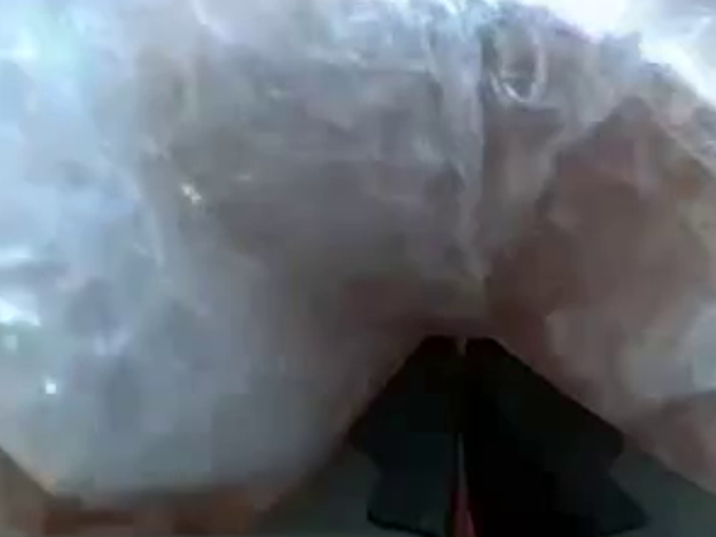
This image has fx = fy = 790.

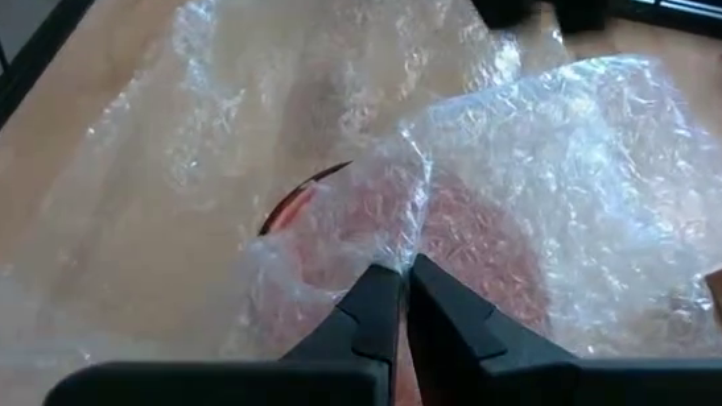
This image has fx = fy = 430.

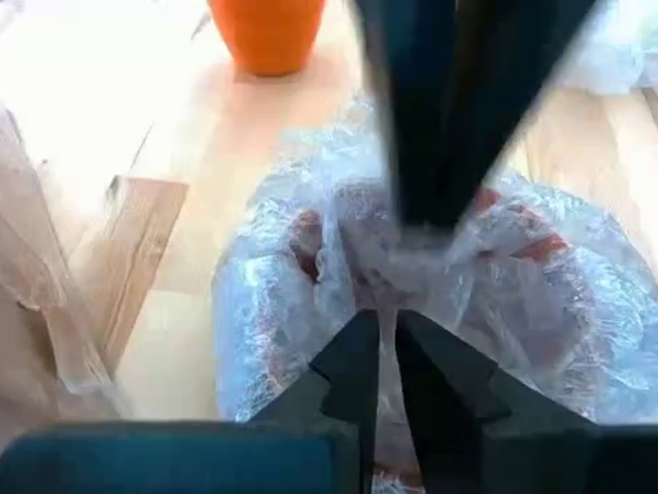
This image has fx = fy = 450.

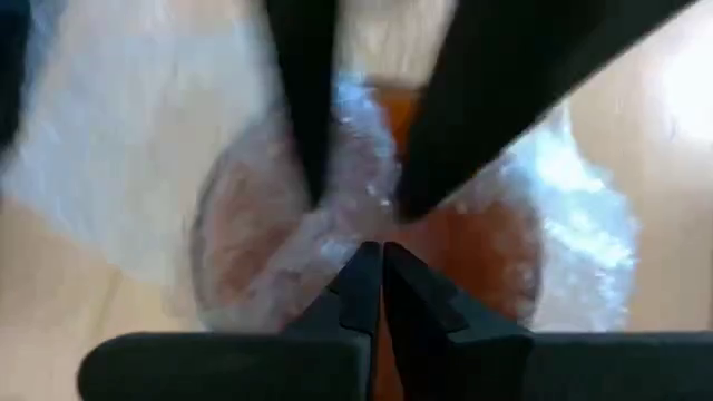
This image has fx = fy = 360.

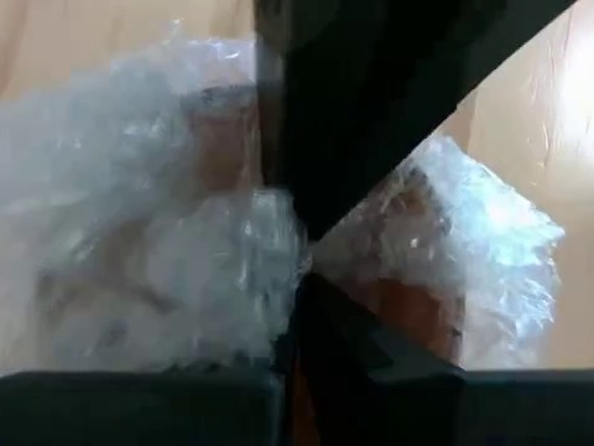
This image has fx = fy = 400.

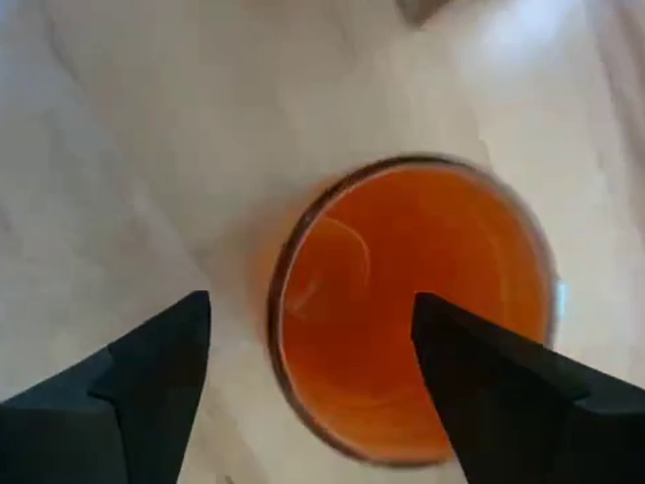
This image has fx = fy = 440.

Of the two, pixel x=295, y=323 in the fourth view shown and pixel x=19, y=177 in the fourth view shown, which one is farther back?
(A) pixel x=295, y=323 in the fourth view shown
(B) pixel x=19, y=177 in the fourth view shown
B
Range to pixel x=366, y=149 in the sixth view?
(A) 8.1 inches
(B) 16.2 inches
A
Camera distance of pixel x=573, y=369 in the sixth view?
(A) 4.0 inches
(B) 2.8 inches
B
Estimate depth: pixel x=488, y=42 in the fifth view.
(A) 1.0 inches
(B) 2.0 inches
B
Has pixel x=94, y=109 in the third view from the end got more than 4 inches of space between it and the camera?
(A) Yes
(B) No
A
